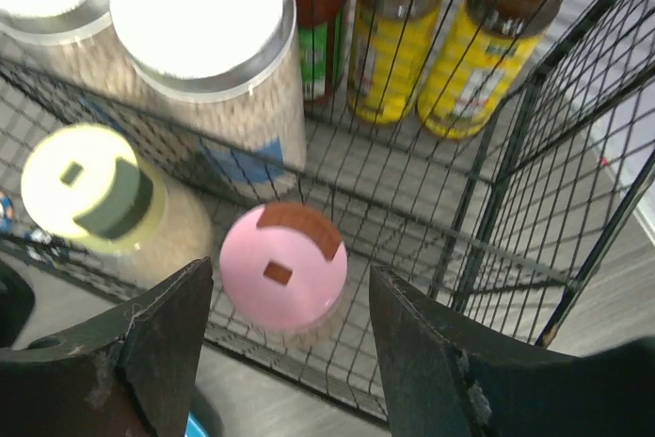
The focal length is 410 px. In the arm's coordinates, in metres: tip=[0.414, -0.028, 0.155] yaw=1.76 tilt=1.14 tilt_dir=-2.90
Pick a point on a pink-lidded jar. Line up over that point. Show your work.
Pink-lidded jar: pixel (283, 266)
Going straight down, the gripper lands at: (288, 272)
Error right in the picture ≈ -0.001 m
Error up in the picture ≈ 0.001 m
Picture right, in the arm's axes = (cos(yaw), sin(yaw)) = (cos(1.76), sin(1.76)) = (-0.188, 0.982)
Picture up, in the arm's axes = (-sin(yaw), cos(yaw)) = (-0.982, -0.188)
Move = error right × picture right + error up × picture up = -0.001 × (-0.188, 0.982) + 0.001 × (-0.982, -0.188) = (-0.001, -0.001) m
Goal = tip + move = (0.414, -0.028) + (-0.001, -0.001) = (0.413, -0.029) m
Distance to move = √((-0.001)² + (-0.001)²) = 0.001 m
Lined up before the move (within 0.02 m)? 0.001 < 0.02, so yes
